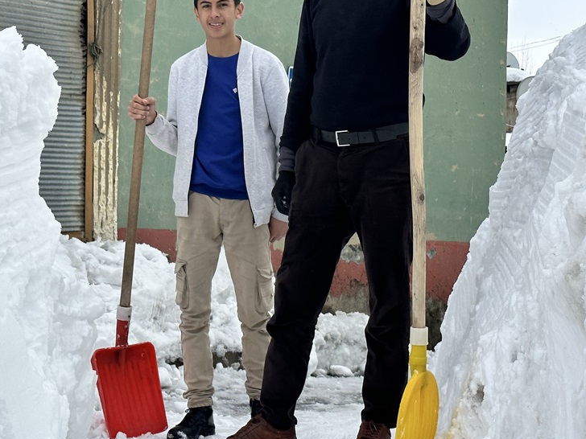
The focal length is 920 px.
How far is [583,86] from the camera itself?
2.80m

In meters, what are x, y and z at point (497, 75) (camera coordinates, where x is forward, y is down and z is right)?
(8.75, -1.35, 1.91)

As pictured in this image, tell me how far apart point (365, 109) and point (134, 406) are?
5.08ft

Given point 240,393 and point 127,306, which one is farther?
point 240,393

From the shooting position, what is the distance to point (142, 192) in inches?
253

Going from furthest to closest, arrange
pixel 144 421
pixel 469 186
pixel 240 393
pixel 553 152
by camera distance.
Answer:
pixel 469 186
pixel 240 393
pixel 144 421
pixel 553 152

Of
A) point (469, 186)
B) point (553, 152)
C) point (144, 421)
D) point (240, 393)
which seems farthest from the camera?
point (469, 186)

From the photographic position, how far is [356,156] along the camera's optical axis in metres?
3.33

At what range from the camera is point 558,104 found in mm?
3022

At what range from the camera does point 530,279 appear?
107 inches

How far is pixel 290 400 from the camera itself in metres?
3.49

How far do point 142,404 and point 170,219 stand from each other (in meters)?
2.89

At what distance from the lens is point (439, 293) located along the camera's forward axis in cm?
821

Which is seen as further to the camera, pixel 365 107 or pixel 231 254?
pixel 231 254

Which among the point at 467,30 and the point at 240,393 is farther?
the point at 240,393

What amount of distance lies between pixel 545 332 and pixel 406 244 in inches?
37.8

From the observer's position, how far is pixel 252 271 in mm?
3931

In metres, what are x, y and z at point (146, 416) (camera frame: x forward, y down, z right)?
(3.79, 0.81, -0.60)

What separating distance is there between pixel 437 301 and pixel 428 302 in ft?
0.66

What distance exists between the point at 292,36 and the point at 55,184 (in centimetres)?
228

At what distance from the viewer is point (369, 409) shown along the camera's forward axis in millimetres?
3411

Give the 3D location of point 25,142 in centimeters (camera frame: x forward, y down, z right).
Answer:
(267, -23, -79)

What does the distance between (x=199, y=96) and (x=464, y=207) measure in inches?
194
